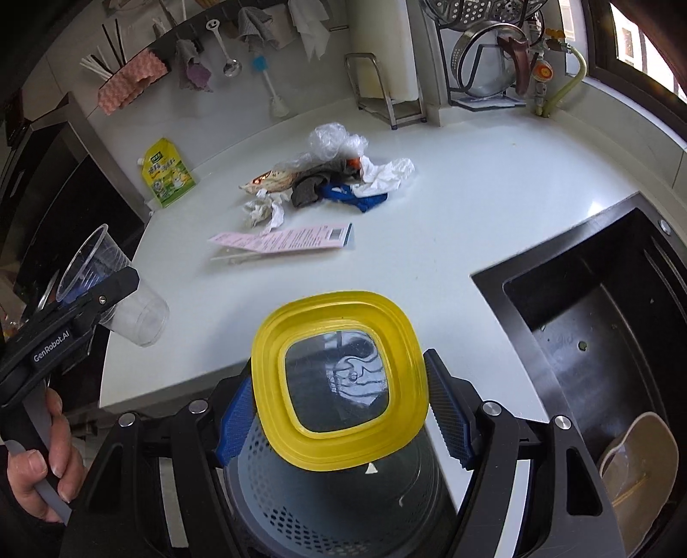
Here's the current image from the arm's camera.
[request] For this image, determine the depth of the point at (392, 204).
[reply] 12.4 in
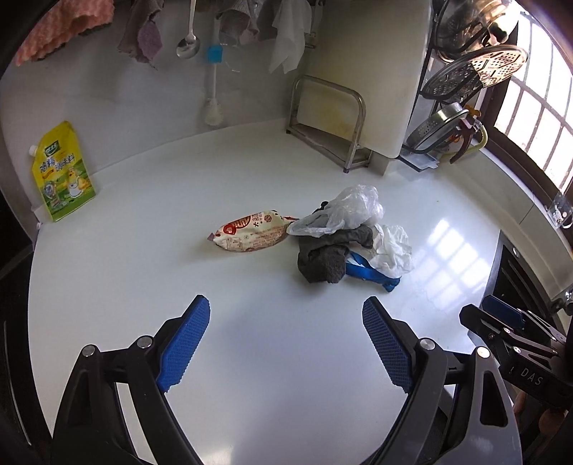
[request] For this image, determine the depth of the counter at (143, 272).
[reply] 9.2 in
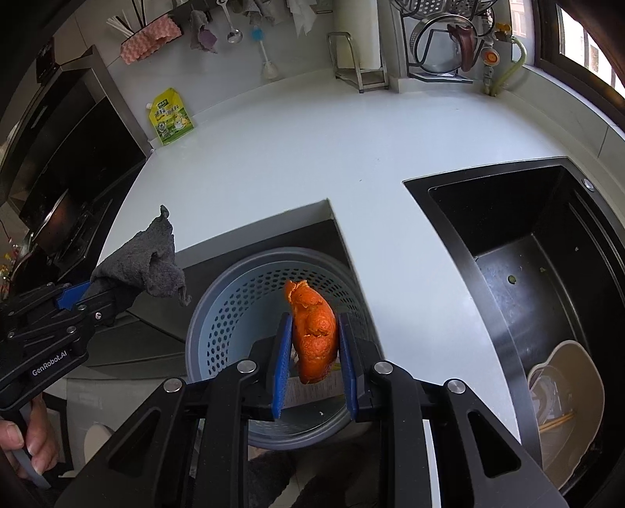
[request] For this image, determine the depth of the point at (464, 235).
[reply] 13.5 in
